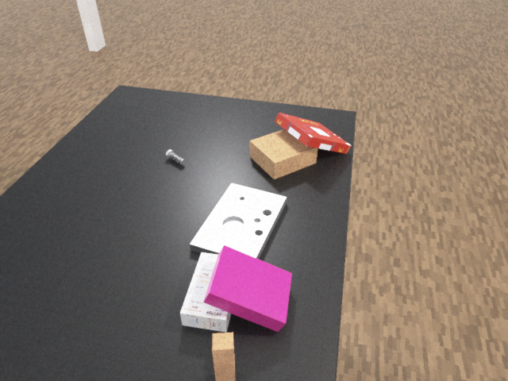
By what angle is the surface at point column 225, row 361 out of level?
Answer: 90 deg.
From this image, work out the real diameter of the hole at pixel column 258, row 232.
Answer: 14 mm.
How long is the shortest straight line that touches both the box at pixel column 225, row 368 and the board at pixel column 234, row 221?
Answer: 160 mm.
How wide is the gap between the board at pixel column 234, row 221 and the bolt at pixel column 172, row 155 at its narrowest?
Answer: 122 mm.
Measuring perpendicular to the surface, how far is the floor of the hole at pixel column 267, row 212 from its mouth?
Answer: 11 mm.
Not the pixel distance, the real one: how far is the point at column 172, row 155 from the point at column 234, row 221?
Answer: 225 mm.
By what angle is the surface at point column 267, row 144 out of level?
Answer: 0 deg.
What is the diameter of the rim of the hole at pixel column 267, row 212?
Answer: 16 mm.
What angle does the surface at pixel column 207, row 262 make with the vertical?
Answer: 90 deg.
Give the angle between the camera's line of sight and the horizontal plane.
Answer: 40 deg.
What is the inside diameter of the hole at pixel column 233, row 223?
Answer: 36 mm.
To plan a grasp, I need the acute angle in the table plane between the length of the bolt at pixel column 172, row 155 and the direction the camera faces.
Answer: 48 deg.
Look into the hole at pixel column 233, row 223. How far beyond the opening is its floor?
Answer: 6 mm.
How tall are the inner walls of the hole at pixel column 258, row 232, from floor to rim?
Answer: 12 mm.
